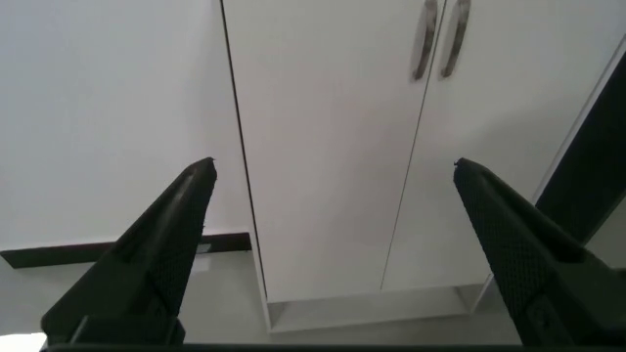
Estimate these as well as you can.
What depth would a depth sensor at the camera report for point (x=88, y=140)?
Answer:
601 millimeters from the camera.
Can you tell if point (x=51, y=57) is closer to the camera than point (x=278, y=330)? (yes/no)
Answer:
yes
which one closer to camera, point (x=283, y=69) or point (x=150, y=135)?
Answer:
Should be point (x=283, y=69).
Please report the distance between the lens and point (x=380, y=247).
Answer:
537 millimeters.
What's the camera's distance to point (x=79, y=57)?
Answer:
Estimated at 508 millimeters.
